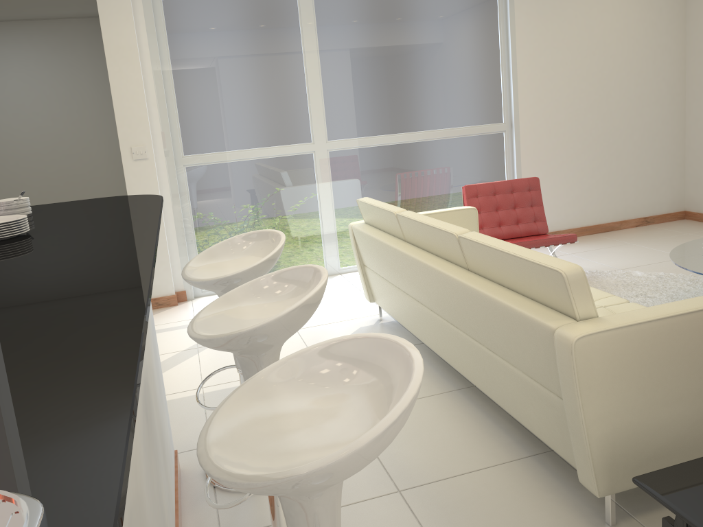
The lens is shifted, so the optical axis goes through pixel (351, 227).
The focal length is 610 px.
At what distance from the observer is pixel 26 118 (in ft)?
27.9

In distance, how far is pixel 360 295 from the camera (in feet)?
16.7

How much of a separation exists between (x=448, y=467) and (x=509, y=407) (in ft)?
1.18

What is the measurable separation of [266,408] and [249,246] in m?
1.52

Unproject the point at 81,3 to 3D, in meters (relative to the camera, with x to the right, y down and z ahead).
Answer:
(-3.42, -2.83, 7.69)

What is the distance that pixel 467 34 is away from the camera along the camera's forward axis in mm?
5872

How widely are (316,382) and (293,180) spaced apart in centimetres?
436

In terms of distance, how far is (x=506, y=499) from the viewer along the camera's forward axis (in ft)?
7.53

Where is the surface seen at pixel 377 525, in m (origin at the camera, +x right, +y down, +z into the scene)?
(0.09, 1.09, 2.22)

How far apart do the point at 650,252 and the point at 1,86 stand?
8350 mm

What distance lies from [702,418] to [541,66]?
15.2ft

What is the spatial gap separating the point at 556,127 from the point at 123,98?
13.6 feet

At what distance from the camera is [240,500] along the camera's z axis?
1.78 meters

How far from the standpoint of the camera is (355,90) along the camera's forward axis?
5.65 metres

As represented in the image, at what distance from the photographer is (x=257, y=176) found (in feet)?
18.1

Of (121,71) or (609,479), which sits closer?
(609,479)

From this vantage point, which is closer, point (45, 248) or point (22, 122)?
point (45, 248)

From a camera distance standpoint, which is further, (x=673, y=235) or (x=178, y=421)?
(x=673, y=235)

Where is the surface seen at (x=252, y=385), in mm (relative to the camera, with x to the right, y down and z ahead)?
(-213, 342, 1317)

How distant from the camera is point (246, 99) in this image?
5.38m

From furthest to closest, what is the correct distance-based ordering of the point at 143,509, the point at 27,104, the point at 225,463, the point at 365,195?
the point at 27,104
the point at 365,195
the point at 143,509
the point at 225,463

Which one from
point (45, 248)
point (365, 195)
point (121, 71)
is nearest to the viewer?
point (45, 248)

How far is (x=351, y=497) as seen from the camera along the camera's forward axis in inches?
94.5
